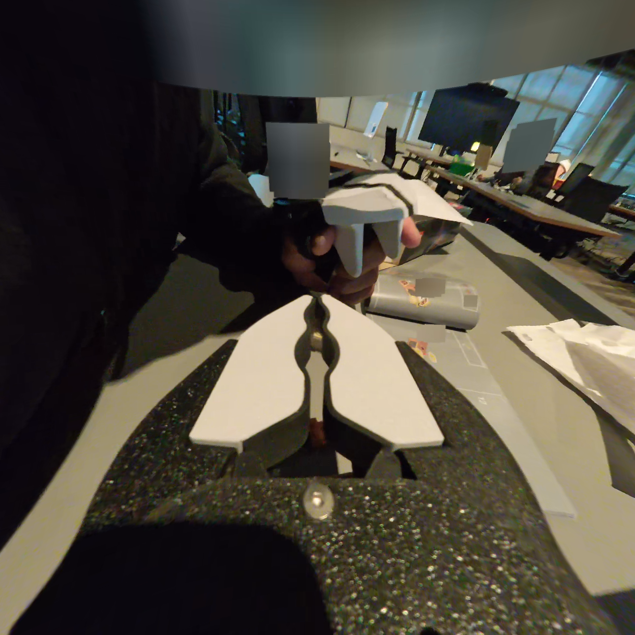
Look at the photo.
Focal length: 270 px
the depth at the grey table seen at (549,429)? I need it in m. Tell me briefly. Close to 0.231 metres.
What's the z-distance of the crumpled white bag seen at (584,357) from the camera? I need it in m. Tell me briefly. 0.293 metres or so.
Of the two, point (337,474) and point (182,348), which one is farther back? Tell me briefly. Point (182,348), by depth.
So how far away from us is point (60,145) in this picture? I need it in m. Answer in a sentence. It's 0.121 metres away.
If I'm looking through this camera, how far away is point (104,418)? I need it in m. Tell me briefly. Somewhere near 0.168 metres.
Please tell me the depth of point (204,418) as seen from the camera. I need it in m. Tell me briefly. Close to 0.068 metres.
depth of point (54,411)
I need it in m. Tell me briefly. About 0.165 metres from the camera.
Estimate how far the crumpled white bag seen at (584,357) lies from the grey table seen at (549,429) in the physical scene. I need it in m. Tell me briefly. Estimated: 0.123 metres.
